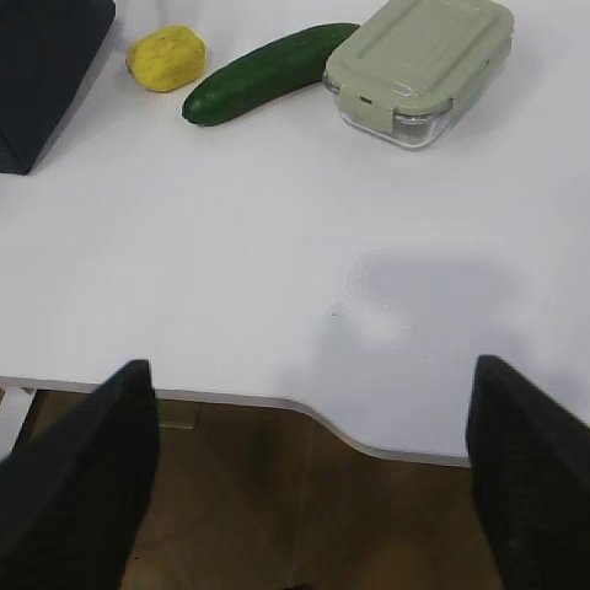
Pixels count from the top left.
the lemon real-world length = 2.7 in
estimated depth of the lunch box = 17.1 in
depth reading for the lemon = 20.2 in
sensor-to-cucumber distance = 19.2 in
